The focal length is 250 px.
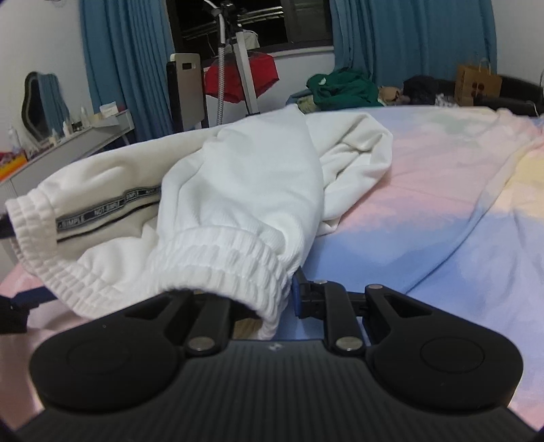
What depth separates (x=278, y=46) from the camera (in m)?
1.435

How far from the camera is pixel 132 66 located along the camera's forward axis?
1.397 m

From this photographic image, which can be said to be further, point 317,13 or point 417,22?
point 317,13

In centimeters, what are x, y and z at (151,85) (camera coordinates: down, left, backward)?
(-91.6, 89.8, -149.1)

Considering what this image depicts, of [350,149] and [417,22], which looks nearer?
[350,149]

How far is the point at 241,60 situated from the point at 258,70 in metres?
0.235

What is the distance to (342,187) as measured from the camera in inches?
10.95

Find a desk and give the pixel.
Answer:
[85,136]

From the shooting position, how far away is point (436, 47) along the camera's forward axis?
118.0 cm

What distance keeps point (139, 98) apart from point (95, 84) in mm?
482

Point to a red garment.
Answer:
(229,80)

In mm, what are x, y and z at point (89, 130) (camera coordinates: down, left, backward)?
(-492, 1109, -1147)

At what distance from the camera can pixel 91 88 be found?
1.456m

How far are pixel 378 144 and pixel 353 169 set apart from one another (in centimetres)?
5.5

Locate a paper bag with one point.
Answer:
(477,85)

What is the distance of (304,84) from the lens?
1521 millimetres

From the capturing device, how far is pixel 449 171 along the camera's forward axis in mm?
314

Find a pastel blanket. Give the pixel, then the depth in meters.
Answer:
[425,204], 0.262 meters

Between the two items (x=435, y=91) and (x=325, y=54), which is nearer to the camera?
(x=435, y=91)

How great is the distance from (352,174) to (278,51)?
5.018 feet

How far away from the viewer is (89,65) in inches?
53.32
